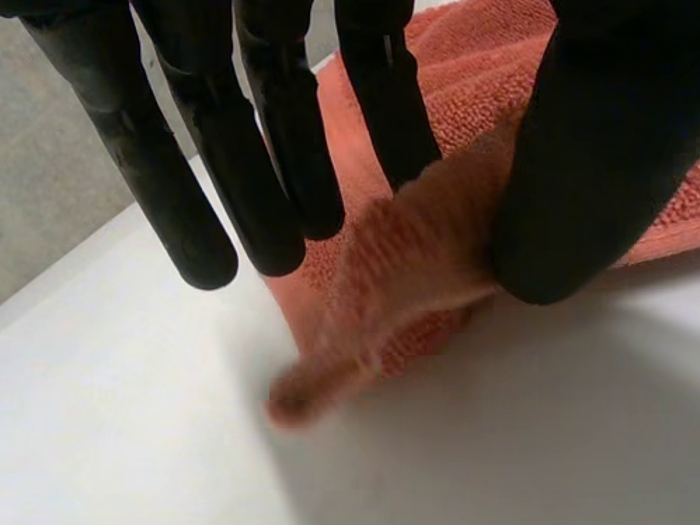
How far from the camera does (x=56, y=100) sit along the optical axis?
22.73 inches

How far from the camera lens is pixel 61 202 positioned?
606 millimetres

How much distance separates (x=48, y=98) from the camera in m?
0.574

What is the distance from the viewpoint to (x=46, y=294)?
1.654 feet

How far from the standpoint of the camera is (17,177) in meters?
0.585

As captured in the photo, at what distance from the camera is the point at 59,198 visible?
0.604 meters

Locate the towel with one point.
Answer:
(403, 275)

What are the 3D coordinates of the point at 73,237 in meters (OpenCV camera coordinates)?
(-0.309, -0.027, 0.621)

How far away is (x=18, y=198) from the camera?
591 mm

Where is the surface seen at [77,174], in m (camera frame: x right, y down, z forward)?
(-0.294, -0.094, 0.603)

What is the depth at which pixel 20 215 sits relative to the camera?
0.596 m
